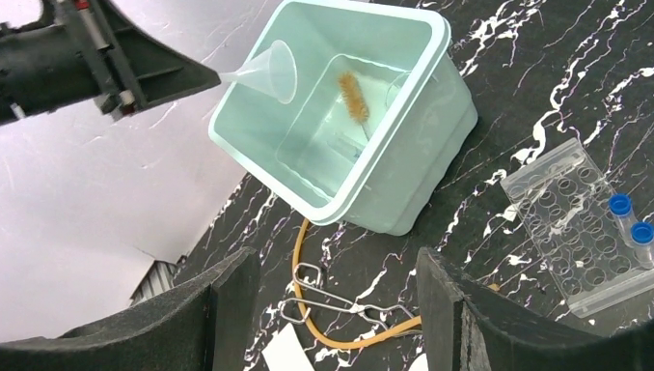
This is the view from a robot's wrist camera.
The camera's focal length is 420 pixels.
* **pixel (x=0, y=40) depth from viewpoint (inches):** 12.4
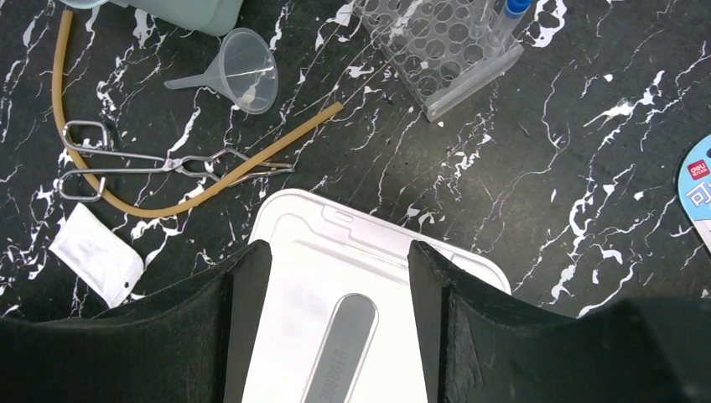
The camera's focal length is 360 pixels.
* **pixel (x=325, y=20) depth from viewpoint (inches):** 12.0
